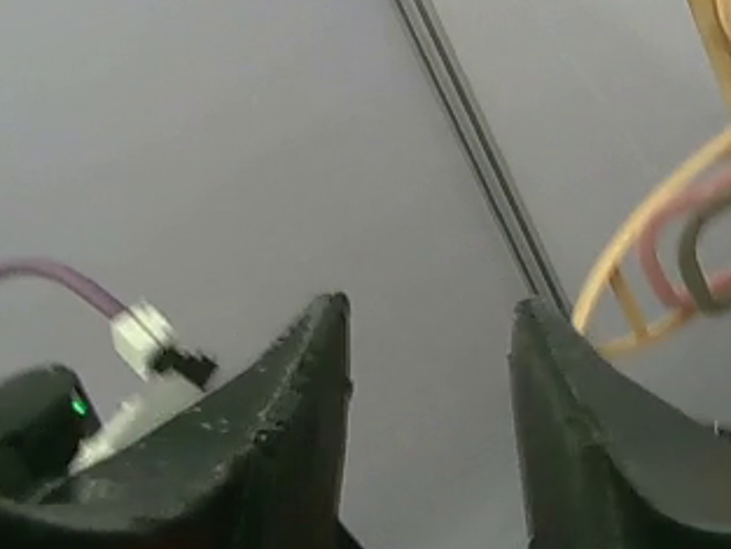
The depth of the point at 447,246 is 1.05 m.
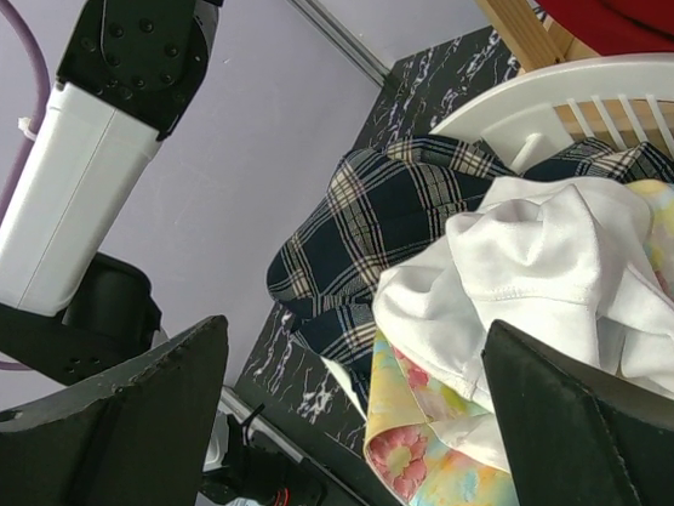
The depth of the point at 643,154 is 0.37 m.
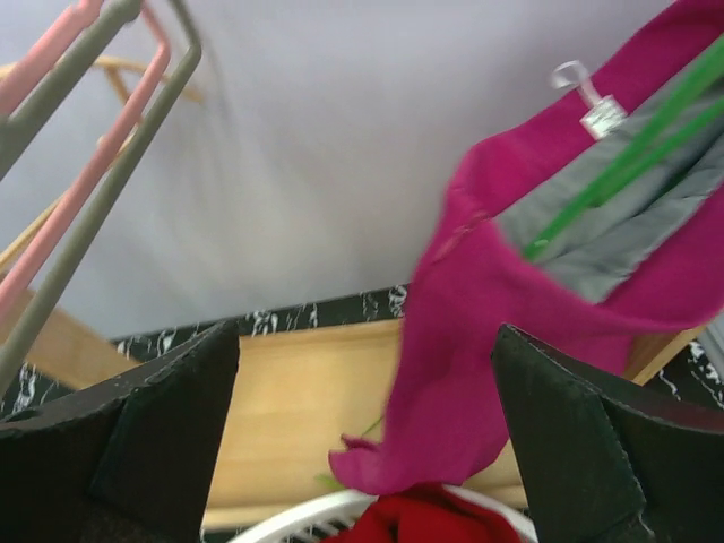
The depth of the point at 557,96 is 0.45 m.
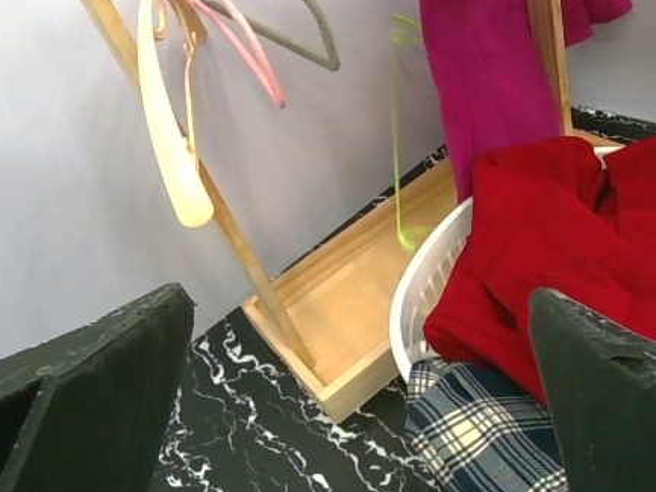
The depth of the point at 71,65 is 0.68 m.
